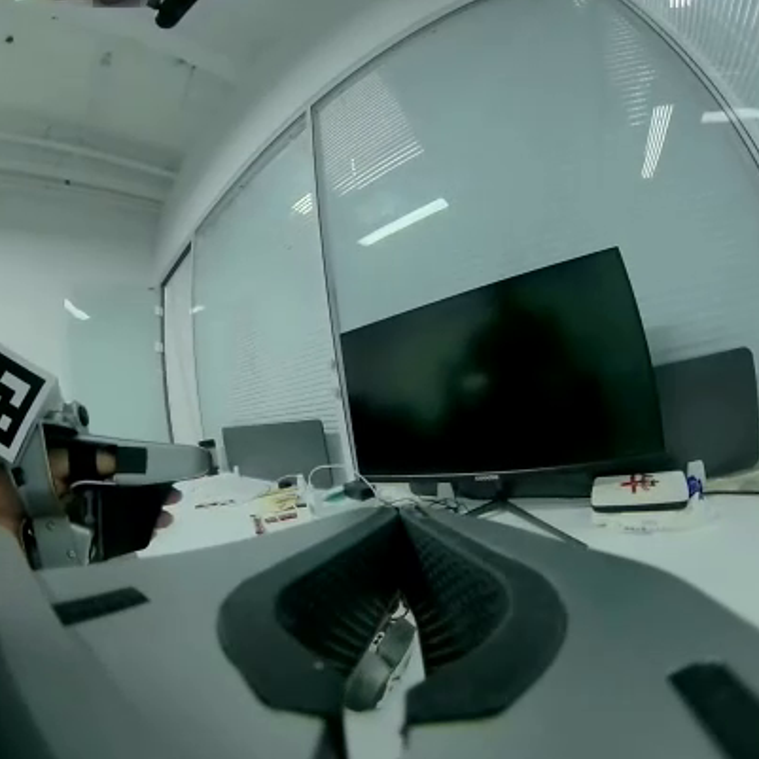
Guess how far the dark monitor at pixel 529,371 is from the lens. A rough figure will do. 19 inches
For a 8 inches opening, is the dark monitor at pixel 529,371 narrow enough? No
